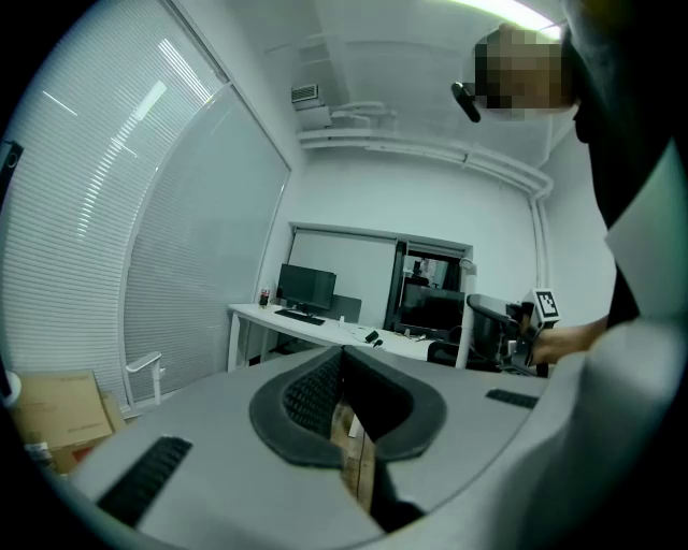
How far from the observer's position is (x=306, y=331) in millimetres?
1057

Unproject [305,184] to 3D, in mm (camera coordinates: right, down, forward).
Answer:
(-480, -1167, 1967)

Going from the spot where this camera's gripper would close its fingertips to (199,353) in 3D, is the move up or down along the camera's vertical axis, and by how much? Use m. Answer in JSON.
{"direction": "down", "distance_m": 0.578}

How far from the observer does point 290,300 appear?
1599mm

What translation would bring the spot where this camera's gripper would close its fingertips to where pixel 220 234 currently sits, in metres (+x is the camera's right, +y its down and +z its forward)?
(-0.939, -0.342, 0.952)

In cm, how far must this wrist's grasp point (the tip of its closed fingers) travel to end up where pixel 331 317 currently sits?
152.2

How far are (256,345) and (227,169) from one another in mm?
1693

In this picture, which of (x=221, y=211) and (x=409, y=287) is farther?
(x=409, y=287)

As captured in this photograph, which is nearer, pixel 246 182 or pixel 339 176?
pixel 246 182

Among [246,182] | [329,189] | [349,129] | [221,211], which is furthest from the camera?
[329,189]

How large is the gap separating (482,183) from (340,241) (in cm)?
200.3

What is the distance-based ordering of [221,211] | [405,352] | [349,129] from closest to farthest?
[405,352] → [221,211] → [349,129]

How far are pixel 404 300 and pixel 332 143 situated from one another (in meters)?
1.966

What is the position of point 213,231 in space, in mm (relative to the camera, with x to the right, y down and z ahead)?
(-946, -299, 990)

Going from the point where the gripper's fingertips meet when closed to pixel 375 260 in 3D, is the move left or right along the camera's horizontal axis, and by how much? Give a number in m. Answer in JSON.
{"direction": "right", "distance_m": 0.366}

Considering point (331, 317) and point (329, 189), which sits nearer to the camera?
point (331, 317)

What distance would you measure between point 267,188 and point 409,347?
188.5 centimetres

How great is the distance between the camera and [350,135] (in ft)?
4.941

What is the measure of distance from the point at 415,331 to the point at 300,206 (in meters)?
1.899

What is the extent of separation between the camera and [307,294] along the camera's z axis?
1.560 meters

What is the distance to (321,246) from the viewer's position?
192.8cm

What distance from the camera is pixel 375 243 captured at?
180.5 centimetres

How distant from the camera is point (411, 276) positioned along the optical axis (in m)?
1.779

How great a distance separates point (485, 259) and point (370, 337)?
153.7 cm

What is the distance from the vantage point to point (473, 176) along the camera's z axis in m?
1.564

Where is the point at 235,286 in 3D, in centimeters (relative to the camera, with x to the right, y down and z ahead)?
(-95.3, 12.8, 130.3)

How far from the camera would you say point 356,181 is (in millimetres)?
1832
